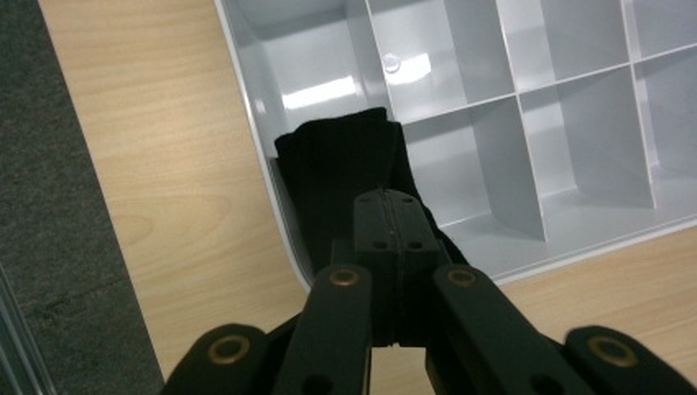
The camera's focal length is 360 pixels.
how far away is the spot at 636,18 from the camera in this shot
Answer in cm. 23.1 centimeters
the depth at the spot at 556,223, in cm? 20.1 centimeters
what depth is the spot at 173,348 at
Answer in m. 0.225 meters
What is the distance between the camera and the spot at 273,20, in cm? 20.2 centimeters
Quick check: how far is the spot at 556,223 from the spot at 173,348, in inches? 9.6 inches
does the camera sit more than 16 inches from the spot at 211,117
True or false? false
